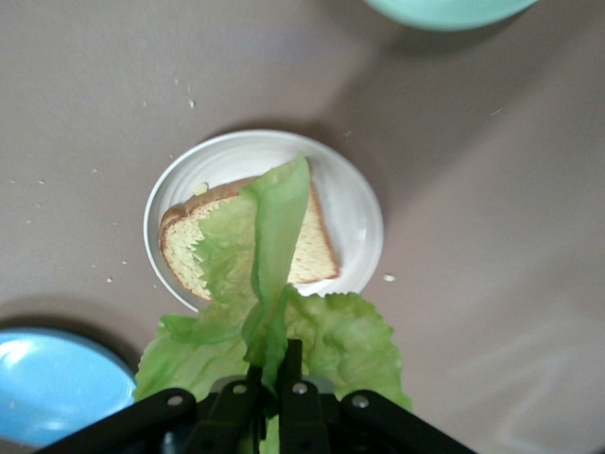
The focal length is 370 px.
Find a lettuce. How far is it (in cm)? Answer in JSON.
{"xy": [275, 247], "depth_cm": 15.8}
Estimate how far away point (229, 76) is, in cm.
26.5
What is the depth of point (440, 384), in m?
0.46
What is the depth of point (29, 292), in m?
0.36
